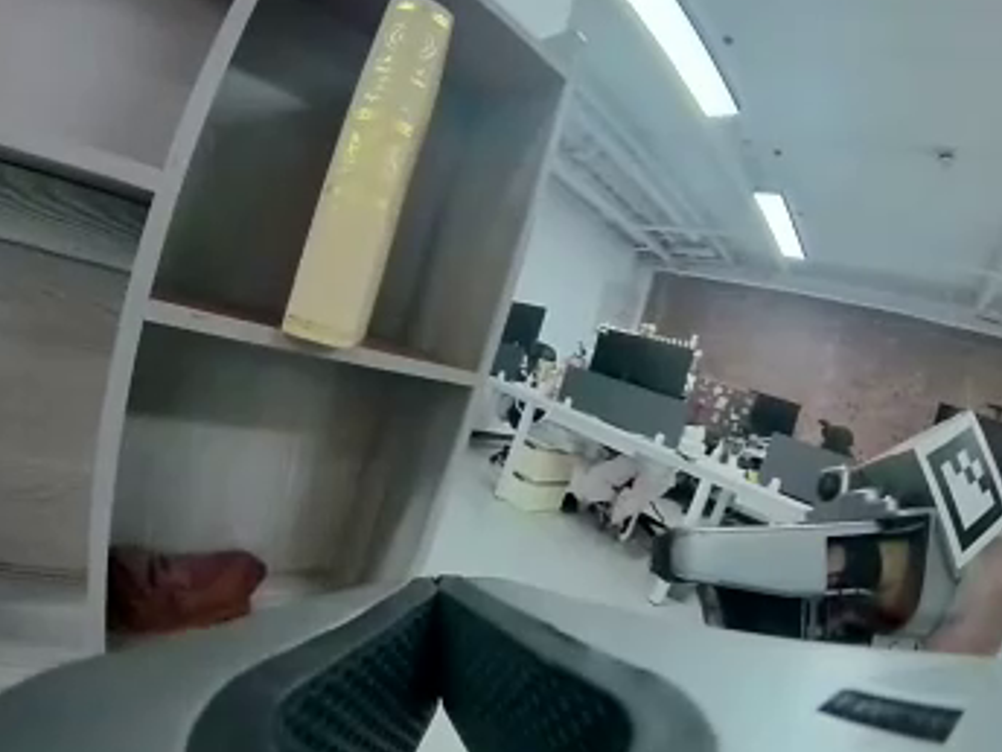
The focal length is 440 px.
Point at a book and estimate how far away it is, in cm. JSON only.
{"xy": [365, 176], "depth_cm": 24.1}
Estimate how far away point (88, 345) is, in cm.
28.9
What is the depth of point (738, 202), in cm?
347.0
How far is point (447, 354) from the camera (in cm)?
39.4
